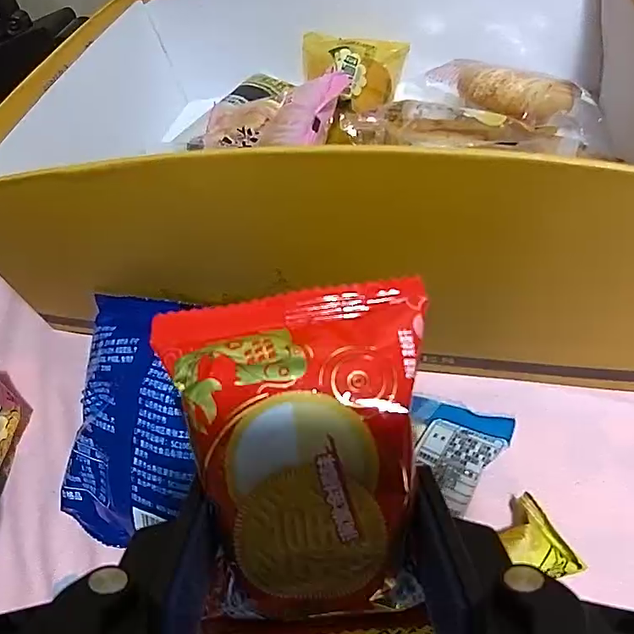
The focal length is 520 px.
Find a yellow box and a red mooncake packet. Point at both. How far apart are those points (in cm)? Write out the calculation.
Yellow box: pixel (570, 271), depth ≈ 14.3 cm
Red mooncake packet: pixel (297, 386), depth ≈ 10.2 cm
Gap in the image plane ≈ 8.6 cm
Depth gap = 14.3 - 10.2 = 4.1 cm
Straight-line distance = sqrt(gap in the image plane^2 + depth gap^2) = sqrt(8.6^2 + 4.1^2) = 9.5 cm
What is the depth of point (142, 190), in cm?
15.6
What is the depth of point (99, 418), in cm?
19.2
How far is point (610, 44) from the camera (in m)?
0.232
